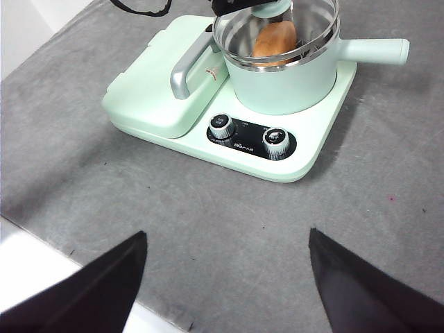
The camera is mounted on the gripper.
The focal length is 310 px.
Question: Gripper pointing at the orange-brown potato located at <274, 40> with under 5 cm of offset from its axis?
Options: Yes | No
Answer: No

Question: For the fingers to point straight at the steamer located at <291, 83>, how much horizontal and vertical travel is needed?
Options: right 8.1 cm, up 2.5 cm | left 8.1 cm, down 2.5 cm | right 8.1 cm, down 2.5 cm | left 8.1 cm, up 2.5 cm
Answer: right 8.1 cm, up 2.5 cm

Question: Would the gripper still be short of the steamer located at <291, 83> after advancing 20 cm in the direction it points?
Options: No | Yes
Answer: Yes

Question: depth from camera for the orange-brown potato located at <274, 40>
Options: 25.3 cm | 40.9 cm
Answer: 40.9 cm

